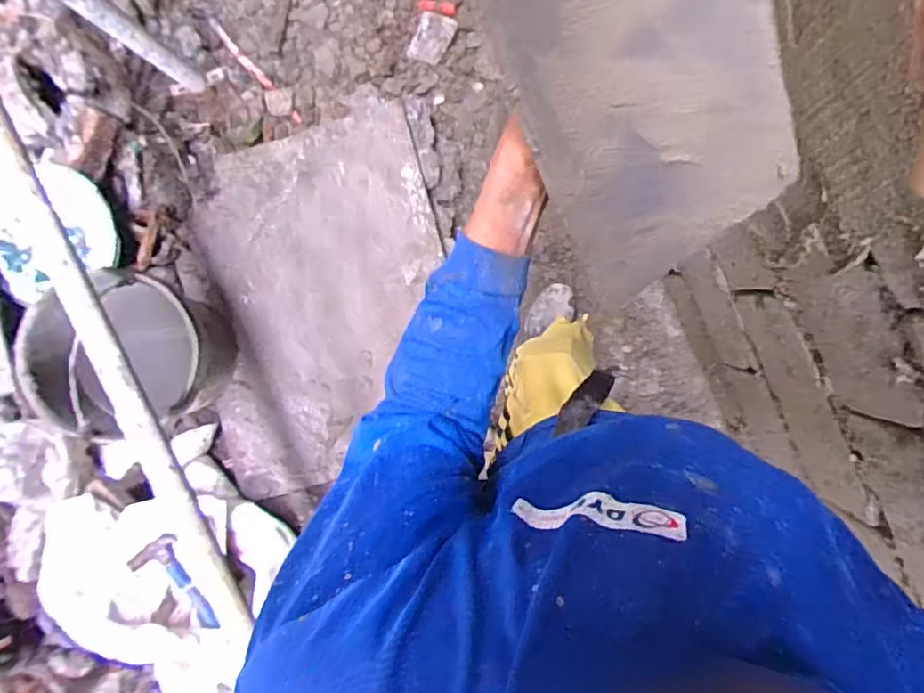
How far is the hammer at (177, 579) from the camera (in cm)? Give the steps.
Edge pixels: (164, 533), (214, 629)
Physical size across the view: about 21.8 cm
Apparent size = sqrt((214 - 164)^2 + (629 - 533)^2) = 108 px
Focal length: about 600 px
Depth = focal length * physical size / apparent size = 600 * 21.8 / 108 = 121.1 cm
